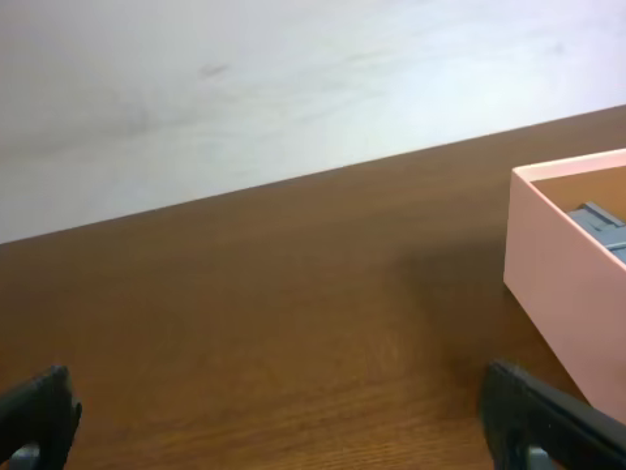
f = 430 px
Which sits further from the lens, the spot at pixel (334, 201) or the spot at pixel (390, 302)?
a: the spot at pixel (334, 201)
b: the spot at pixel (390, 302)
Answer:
a
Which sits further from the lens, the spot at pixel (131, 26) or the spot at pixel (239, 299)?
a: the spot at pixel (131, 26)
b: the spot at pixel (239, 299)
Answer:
a
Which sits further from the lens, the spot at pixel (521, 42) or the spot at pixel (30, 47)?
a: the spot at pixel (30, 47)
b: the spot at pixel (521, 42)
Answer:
b
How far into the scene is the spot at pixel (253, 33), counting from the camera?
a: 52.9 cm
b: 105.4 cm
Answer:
a
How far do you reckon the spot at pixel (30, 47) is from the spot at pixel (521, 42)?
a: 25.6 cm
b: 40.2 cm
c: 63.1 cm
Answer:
c
